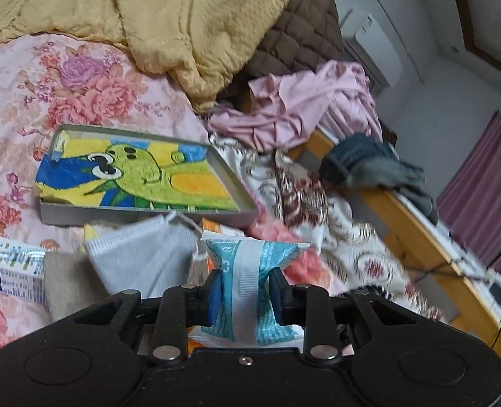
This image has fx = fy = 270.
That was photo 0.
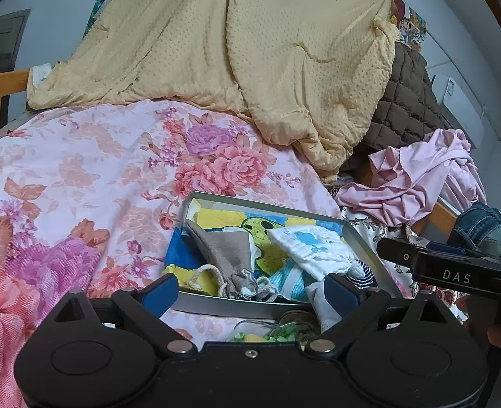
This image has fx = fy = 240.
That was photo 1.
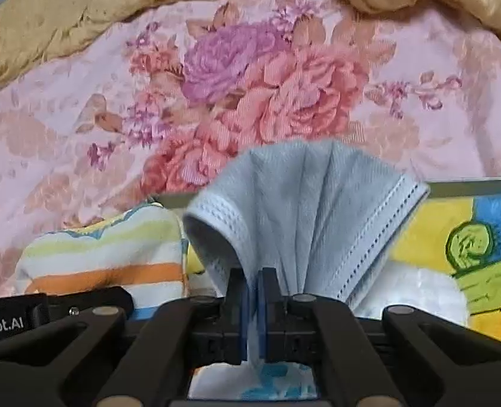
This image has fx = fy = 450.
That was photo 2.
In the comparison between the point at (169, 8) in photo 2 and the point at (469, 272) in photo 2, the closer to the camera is the point at (469, 272) in photo 2.
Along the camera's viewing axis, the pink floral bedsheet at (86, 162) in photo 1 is 35 centimetres out.
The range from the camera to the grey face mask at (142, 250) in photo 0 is 18 centimetres.
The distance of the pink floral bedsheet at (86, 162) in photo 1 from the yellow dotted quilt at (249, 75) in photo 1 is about 60 centimetres.
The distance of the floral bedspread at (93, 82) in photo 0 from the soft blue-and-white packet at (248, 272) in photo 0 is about 65 centimetres.
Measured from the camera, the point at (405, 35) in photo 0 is 178 centimetres away.
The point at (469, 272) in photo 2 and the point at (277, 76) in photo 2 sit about 31 centimetres from each other.
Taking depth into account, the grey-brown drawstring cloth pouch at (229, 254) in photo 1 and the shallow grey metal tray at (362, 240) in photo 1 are 30 centimetres apart.
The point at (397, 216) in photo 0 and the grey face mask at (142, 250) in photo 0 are 54 centimetres apart.
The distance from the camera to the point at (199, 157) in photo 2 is 45 centimetres.
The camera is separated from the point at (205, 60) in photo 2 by 52 centimetres.
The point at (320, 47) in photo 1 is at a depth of 85 centimetres.
